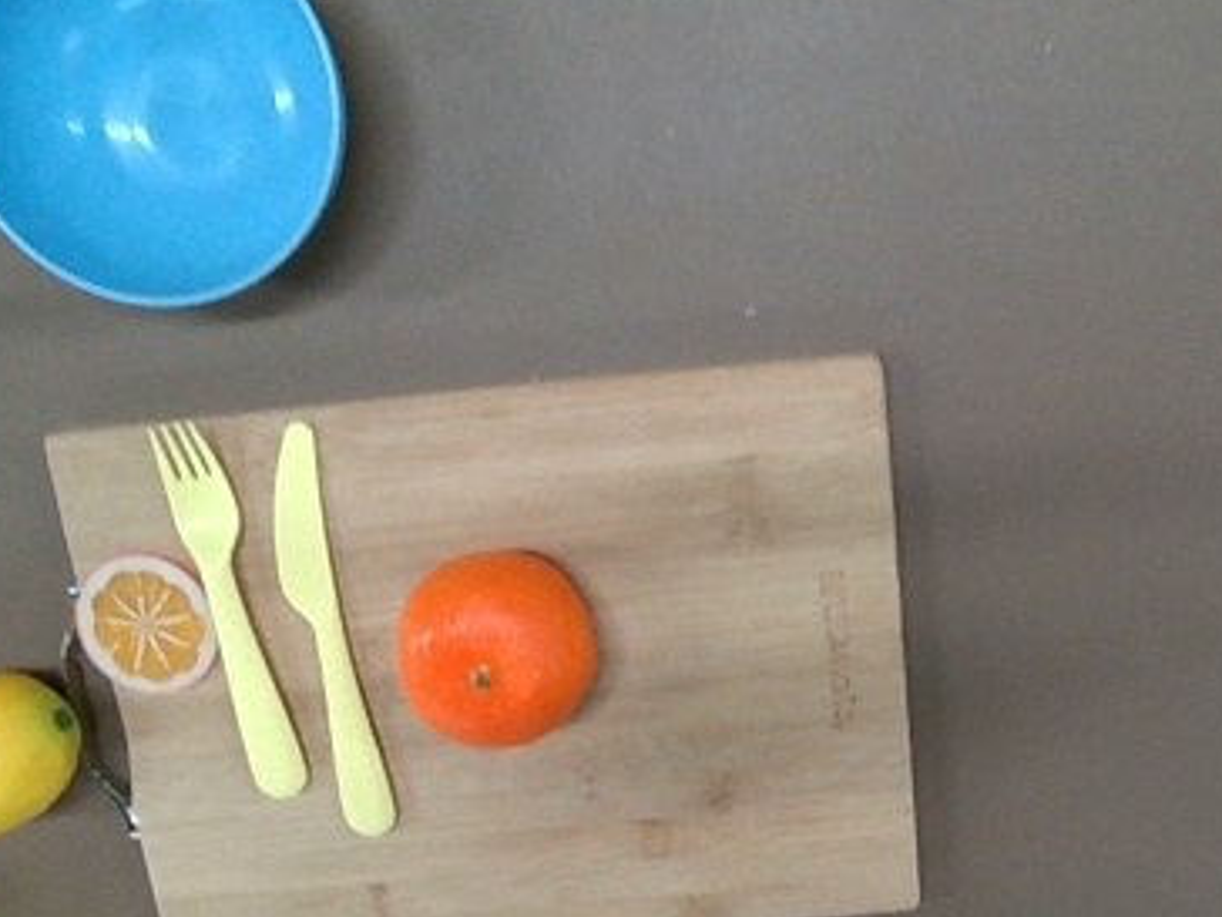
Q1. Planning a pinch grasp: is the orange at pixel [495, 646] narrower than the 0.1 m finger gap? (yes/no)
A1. Yes

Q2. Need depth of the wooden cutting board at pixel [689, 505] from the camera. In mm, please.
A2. Somewhere near 516 mm.

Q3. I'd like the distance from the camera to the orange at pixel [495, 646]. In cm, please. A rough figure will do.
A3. Maybe 47 cm.

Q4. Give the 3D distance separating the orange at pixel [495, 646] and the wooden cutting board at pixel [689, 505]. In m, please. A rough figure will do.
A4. 0.10 m or so.

